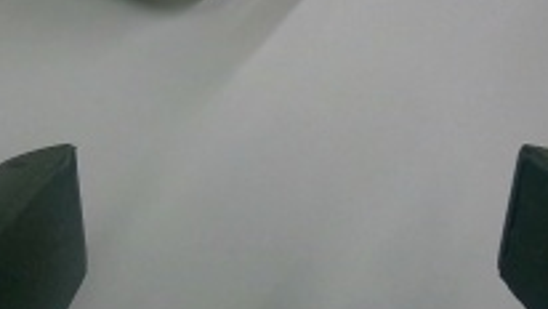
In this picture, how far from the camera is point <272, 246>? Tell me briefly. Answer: Relative to the camera, point <272, 246> sits at a depth of 15.0 cm.
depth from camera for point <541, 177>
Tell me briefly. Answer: Point <541, 177> is at a depth of 9.2 cm.
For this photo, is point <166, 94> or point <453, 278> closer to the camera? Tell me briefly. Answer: Of point <166, 94> and point <453, 278>, the shallower in depth is point <453, 278>.
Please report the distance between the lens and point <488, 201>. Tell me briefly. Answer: Relative to the camera, point <488, 201> sits at a depth of 15.8 cm.
